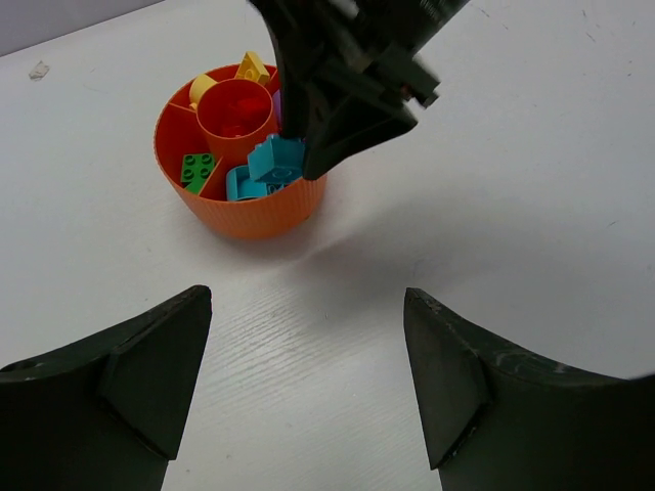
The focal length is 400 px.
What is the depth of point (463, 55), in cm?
49.1
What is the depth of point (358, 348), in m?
0.359
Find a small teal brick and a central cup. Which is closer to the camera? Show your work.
Small teal brick: pixel (276, 159), depth: about 25.6 cm
Central cup: pixel (235, 113), depth: about 33.9 cm
Comparison: 25.6 < 33.9
Closer to the camera: small teal brick
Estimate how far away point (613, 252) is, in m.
0.386
